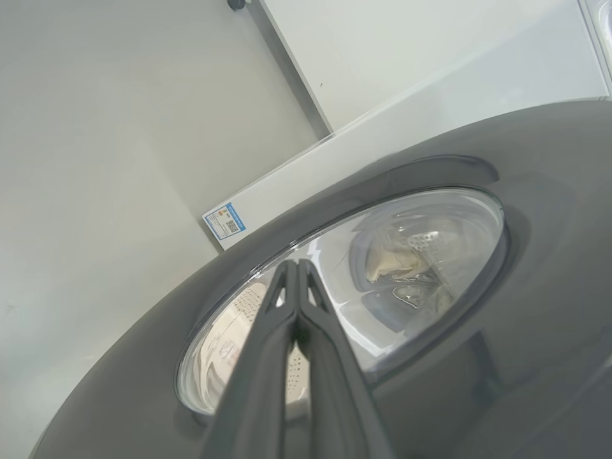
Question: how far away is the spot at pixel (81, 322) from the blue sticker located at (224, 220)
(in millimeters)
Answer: 321 millimeters

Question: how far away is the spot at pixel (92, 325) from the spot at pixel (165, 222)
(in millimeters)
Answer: 248 millimeters

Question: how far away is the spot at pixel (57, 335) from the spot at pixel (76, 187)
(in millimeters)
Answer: 273 millimeters

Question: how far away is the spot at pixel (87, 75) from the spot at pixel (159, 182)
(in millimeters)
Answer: 281 millimeters

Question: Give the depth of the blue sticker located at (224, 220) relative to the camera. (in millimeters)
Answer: 686 millimeters

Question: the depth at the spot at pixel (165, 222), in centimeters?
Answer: 68.8 centimeters

